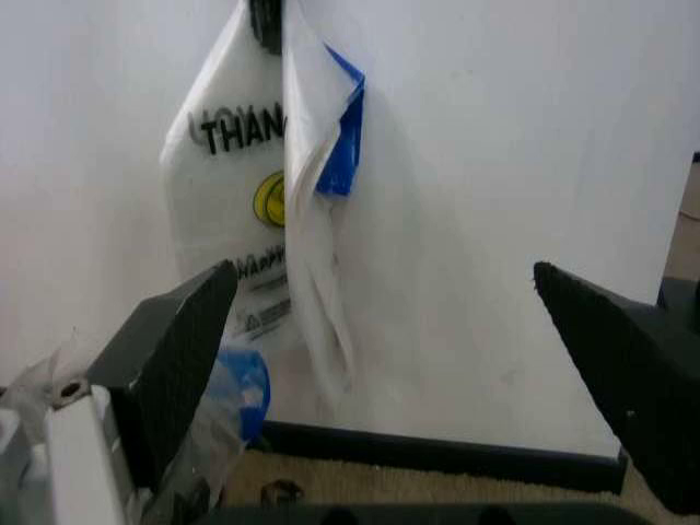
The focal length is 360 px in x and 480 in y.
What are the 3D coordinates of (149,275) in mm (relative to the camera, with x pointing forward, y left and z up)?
(589, 328, -13)

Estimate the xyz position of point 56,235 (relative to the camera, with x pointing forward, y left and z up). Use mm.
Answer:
(601, 496, 38)

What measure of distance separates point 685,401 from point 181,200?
18.05 inches

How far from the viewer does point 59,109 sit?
535 mm

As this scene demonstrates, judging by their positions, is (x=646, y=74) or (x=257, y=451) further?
(x=257, y=451)

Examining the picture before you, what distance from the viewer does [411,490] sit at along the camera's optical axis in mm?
588

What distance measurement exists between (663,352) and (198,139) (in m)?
0.446

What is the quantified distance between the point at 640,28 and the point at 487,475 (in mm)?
503

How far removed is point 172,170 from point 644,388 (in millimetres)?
450

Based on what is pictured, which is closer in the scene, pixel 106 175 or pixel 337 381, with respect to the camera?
pixel 337 381

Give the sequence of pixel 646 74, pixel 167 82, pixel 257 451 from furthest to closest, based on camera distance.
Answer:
pixel 257 451, pixel 167 82, pixel 646 74

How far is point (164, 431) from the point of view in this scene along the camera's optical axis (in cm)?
7.9

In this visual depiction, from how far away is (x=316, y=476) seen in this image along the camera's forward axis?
61.9 cm

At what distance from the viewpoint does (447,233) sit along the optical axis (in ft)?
1.603

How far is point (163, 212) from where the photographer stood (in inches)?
21.76

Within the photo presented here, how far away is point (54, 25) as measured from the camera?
50.0cm

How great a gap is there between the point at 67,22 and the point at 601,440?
35.73 inches

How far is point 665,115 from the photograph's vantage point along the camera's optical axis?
0.408 m

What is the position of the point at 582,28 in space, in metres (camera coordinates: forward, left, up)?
(0.399, -0.269, 0.201)

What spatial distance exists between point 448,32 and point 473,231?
0.627 feet

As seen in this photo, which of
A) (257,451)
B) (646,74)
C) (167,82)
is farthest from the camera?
(257,451)

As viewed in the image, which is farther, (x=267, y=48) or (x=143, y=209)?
(x=143, y=209)

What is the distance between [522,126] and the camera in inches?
17.20
